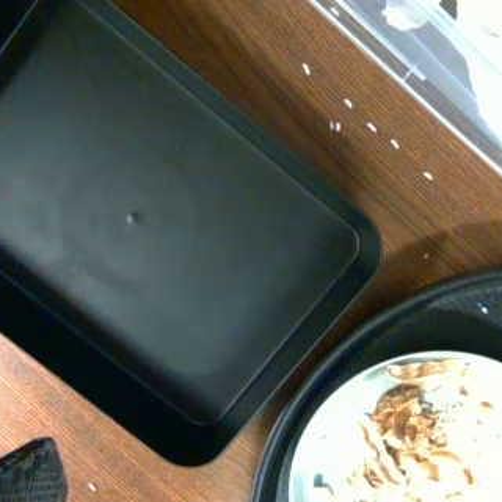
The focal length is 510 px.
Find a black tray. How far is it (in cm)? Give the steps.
Location: (60, 174)
Endpoints: (9, 336), (203, 84)
Size in pixels = √((203 − 9)² + (336 − 84)²) = 318 px
Physical size ≈ 19.3 cm
Depth = focal length × physical size / size in pixels = 510 × 19.3 / 318 = 31.0 cm
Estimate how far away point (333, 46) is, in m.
0.311
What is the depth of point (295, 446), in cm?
32.9
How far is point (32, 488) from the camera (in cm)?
8.5
